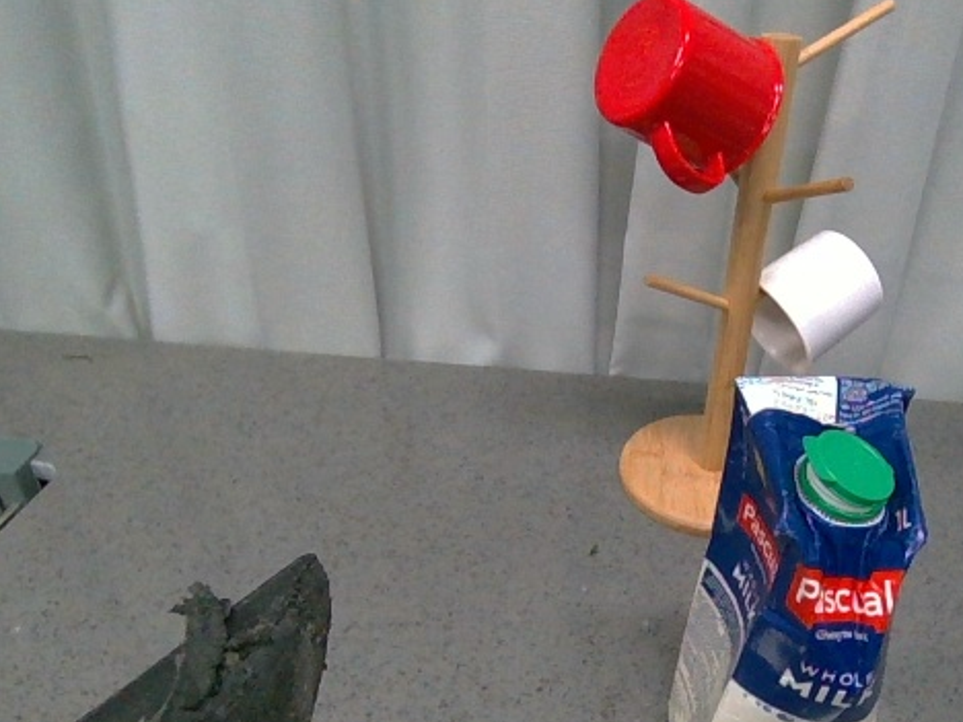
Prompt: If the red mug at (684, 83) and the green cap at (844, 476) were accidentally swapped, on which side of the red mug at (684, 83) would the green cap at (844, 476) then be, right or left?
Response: Left

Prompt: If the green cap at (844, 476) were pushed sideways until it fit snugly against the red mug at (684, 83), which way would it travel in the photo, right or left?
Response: Left

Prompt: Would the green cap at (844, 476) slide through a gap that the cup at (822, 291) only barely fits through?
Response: Yes

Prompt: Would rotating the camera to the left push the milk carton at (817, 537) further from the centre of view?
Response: Yes

